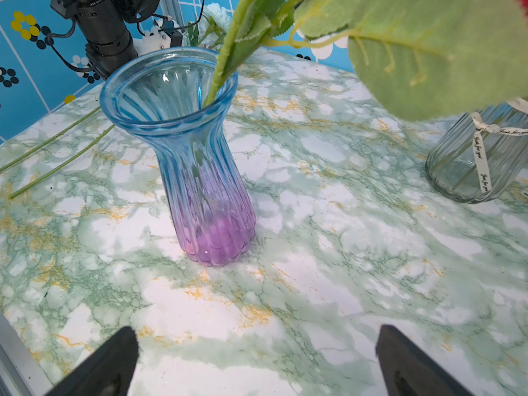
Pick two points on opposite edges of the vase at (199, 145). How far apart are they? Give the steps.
Real size ≈ 21.7 cm
Edge pixels: (148, 54), (252, 238)
Size in the image = √((252 − 148)² + (238 − 54)²) = 211 px
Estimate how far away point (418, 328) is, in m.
0.284
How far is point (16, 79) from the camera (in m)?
0.544
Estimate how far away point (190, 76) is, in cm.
22.1
